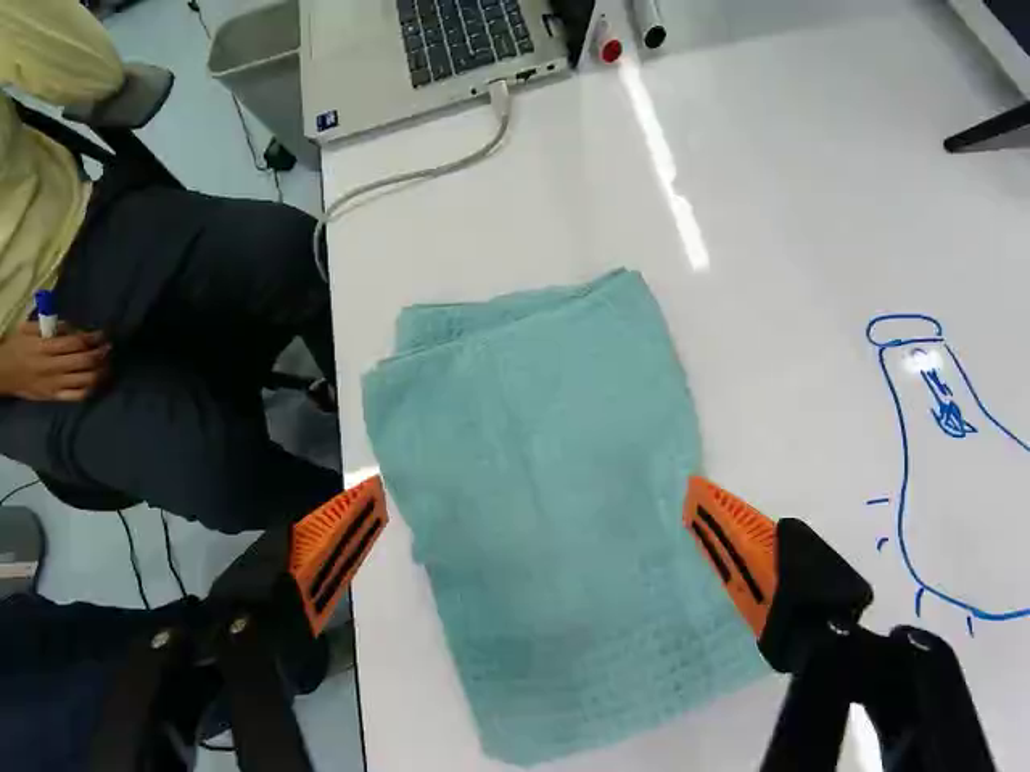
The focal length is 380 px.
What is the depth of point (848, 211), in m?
0.249
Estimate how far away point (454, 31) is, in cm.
32.2
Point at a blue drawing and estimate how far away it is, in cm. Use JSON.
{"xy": [905, 481], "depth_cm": 20.4}
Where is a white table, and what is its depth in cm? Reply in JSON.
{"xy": [787, 176], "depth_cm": 26.1}
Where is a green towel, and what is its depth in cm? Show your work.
Location: (554, 499)
Endpoints: (497, 298), (620, 738)
Span in the image = √((620 - 497)² + (738 - 298)²) = 457 px
True span ≈ 24.5 cm
Distance = focal length × true span / span in the image = 380 × 24.5 / 457 = 20.4 cm
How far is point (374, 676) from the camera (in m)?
0.210
